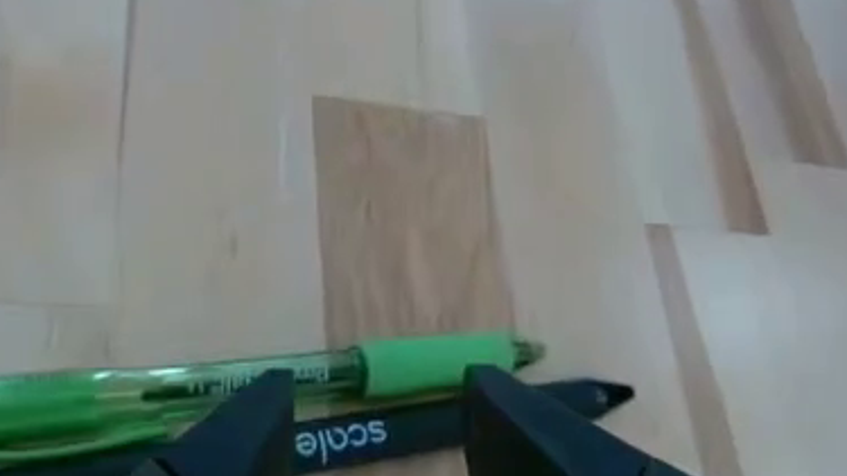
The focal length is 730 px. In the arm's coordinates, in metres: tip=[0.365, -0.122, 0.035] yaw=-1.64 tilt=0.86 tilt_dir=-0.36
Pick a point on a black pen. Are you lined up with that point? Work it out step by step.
Black pen: at (333, 443)
Spot straight below the gripper: (315, 453)
Offset right in the image ≈ 0.004 m
Offset up in the image ≈ 0.002 m
Image right, in the arm's axes = (cos(yaw), sin(yaw)) = (cos(-1.64), sin(-1.64)) = (-0.069, -0.998)
Image up, in the arm's axes = (-sin(yaw), cos(yaw)) = (0.998, -0.069)
Move = offset right × image right + offset up × image up = 0.004 × (-0.069, -0.998) + 0.002 × (0.998, -0.069) = (0.002, -0.004) m
Target = tip + move = (0.365, -0.122) + (0.002, -0.004) = (0.367, -0.126) m
Distance to move = √(0.002² + (-0.004)²) = 0.004 m
Lined up (within 0.02 m)? 0.004 < 0.02, so yes
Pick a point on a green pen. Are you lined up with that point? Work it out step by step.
Green pen: at (154, 393)
Spot straight below the gripper: (315, 453)
Offset right in the image ≈ -0.031 m
Offset up in the image ≈ 0.009 m
Image right, in the arm's axes = (cos(yaw), sin(yaw)) = (cos(-1.64), sin(-1.64)) = (-0.069, -0.998)
Image up, in the arm's axes = (-sin(yaw), cos(yaw)) = (0.998, -0.069)
Move = offset right × image right + offset up × image up = -0.031 × (-0.069, -0.998) + 0.009 × (0.998, -0.069) = (0.011, 0.030) m
Target = tip + move = (0.365, -0.122) + (0.011, 0.030) = (0.376, -0.092) m
Distance to move = √(0.011² + 0.030²) = 0.032 m
Lined up (within 0.02 m)? 0.032 ≥ 0.02, so no
